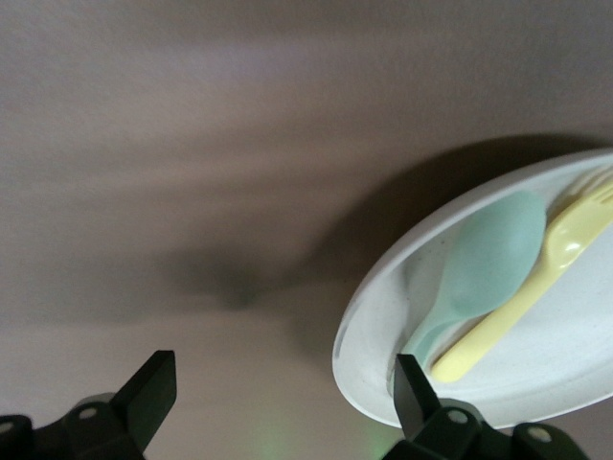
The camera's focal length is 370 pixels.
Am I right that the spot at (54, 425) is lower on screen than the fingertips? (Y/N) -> Y.
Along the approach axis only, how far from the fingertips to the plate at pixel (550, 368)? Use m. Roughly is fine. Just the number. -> 0.07
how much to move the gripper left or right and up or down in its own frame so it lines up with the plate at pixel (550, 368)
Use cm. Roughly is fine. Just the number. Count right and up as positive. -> +16, -3
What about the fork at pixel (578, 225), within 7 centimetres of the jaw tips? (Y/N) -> N.
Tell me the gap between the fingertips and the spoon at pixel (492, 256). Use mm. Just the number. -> 100
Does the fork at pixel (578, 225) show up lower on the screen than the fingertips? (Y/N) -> N.
